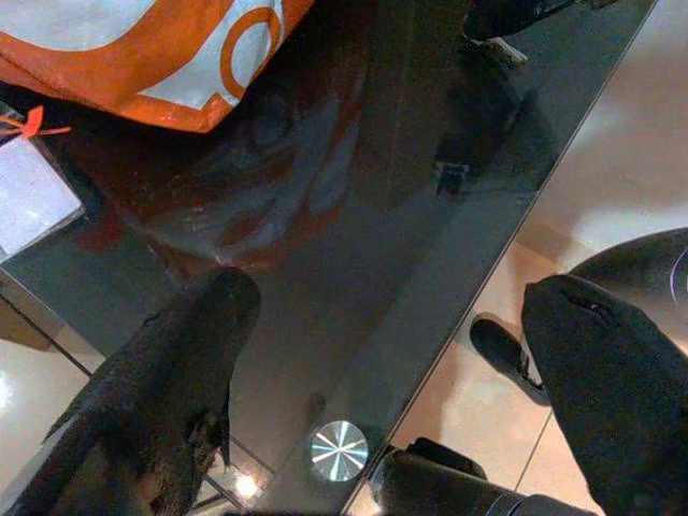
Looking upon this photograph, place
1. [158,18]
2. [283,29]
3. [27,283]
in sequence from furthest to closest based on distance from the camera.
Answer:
[283,29] → [27,283] → [158,18]

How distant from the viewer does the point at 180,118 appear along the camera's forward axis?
0.898ft

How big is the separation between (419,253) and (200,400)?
0.686ft

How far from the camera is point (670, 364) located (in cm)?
6.7

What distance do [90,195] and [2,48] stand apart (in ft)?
0.293

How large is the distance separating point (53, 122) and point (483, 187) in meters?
0.294

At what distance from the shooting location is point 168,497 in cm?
6.5

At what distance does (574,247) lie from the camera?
853 mm

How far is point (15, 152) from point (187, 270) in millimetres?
146

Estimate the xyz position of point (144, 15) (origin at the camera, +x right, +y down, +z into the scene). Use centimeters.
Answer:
(-10.3, -12.3, 21.8)

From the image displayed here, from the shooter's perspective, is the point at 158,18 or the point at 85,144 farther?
the point at 85,144

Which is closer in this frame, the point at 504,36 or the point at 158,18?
the point at 158,18

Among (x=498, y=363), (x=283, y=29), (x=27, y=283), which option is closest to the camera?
(x=27, y=283)

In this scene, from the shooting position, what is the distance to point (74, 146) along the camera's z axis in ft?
0.953

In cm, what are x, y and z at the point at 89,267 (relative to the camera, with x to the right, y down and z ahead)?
(-15.6, 0.4, 26.3)

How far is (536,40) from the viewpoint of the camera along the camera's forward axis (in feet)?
1.075

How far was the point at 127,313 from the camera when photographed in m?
0.253

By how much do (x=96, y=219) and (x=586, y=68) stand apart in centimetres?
35.6

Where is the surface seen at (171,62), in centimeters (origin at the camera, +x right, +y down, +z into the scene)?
(-10.0, -11.2, 24.5)

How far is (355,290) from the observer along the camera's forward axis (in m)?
0.259

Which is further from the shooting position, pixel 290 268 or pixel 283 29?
pixel 283 29

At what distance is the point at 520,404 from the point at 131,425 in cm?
88.3

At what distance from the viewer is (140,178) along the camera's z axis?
0.929 feet
